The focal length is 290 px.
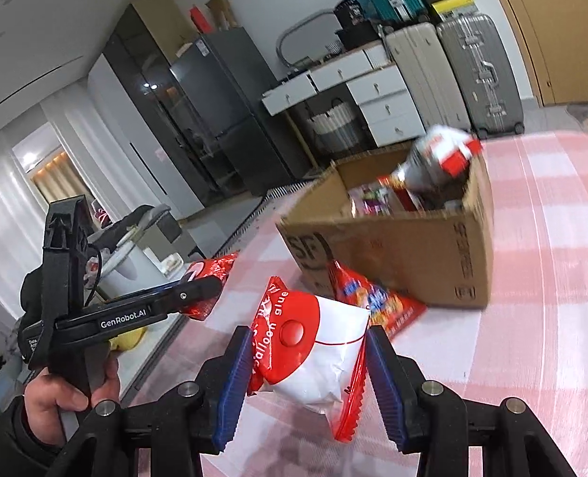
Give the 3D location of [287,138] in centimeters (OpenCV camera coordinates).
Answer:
(-5.6, -82.3, 229.5)

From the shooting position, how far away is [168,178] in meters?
3.011

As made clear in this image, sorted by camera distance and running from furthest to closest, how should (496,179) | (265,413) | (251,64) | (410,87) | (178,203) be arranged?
(178,203), (251,64), (410,87), (496,179), (265,413)

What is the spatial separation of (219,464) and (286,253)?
0.343 meters

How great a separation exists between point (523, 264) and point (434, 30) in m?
1.718

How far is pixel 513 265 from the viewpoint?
0.235 metres

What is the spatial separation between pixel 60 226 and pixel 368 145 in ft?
7.021

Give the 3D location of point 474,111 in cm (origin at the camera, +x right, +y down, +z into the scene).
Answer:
(108.1, -80.8, 140.8)

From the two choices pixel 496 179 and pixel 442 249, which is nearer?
pixel 442 249

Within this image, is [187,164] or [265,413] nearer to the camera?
[265,413]

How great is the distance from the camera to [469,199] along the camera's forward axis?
0.181 meters

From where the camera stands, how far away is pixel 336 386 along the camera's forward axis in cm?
10.4

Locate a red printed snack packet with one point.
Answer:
(380, 305)

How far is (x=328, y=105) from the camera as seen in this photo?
2.144 meters

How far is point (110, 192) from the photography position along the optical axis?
3.028 meters

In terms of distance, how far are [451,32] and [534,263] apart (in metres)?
1.672

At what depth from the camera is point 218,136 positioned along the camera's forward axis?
2.362 meters

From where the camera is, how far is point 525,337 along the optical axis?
173mm
